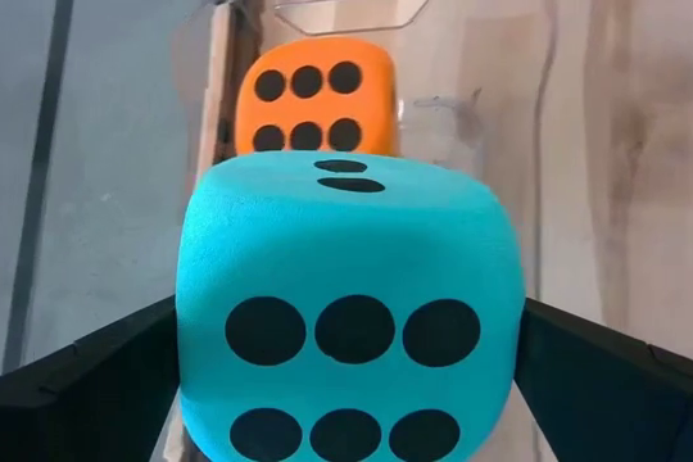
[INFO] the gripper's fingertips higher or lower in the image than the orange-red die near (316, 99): Lower
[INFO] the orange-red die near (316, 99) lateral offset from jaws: Left 7 millimetres
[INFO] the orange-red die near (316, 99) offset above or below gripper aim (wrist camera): Up 48 millimetres
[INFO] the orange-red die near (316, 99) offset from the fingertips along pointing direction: 115 millimetres
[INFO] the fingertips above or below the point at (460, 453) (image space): Above
